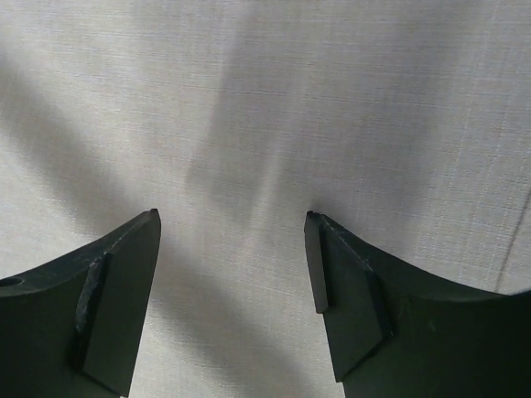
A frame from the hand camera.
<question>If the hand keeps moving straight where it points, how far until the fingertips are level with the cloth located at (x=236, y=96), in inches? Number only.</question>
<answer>1.6</answer>
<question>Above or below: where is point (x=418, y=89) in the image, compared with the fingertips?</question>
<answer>above</answer>
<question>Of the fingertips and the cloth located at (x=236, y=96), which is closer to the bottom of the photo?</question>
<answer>the fingertips</answer>
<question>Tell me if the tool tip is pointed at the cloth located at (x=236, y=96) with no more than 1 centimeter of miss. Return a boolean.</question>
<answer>false</answer>
